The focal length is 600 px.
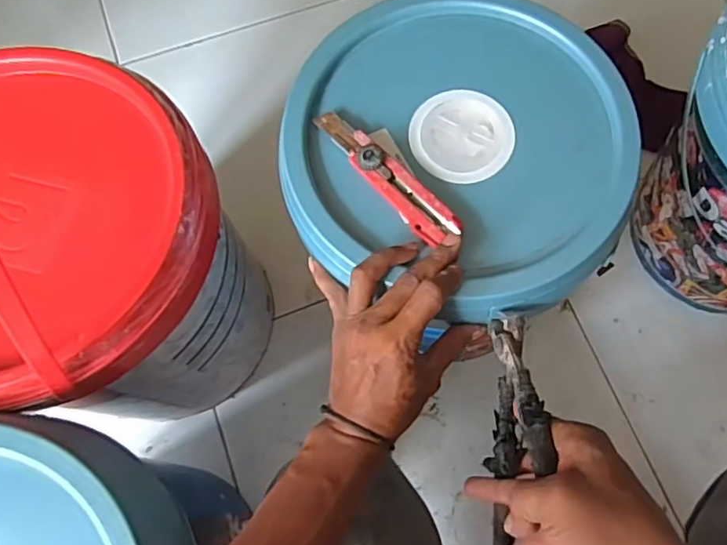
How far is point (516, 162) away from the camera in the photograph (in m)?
0.502

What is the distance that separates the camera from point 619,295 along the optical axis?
2.650 ft

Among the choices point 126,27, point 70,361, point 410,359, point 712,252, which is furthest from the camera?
point 126,27

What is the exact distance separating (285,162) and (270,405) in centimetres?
41.4

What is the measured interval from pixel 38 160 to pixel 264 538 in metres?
0.369

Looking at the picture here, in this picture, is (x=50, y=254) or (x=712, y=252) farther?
(x=712, y=252)

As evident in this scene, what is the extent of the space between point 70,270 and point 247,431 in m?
0.367

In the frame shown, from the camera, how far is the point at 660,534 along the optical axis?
306mm

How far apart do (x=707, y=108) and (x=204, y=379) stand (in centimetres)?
60.1

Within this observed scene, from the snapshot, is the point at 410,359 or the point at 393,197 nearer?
the point at 410,359

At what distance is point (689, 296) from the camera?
760mm

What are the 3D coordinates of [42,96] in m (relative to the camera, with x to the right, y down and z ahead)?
(-0.265, -0.149, 0.546)

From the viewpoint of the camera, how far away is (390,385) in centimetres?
42.8

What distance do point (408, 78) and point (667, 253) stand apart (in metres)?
0.432

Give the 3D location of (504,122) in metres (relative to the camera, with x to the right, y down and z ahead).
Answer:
(0.126, -0.132, 0.511)

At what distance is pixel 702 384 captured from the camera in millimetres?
753

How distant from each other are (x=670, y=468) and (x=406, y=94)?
1.887 ft

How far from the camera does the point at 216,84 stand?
982mm

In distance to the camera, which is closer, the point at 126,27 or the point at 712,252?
the point at 712,252

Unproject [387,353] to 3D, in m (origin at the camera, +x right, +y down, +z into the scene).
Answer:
(0.020, 0.056, 0.422)

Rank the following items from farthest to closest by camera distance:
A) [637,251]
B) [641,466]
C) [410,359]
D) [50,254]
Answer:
[637,251] > [641,466] > [50,254] > [410,359]

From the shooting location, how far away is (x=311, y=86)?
52.3 cm

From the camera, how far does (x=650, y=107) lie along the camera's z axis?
819mm
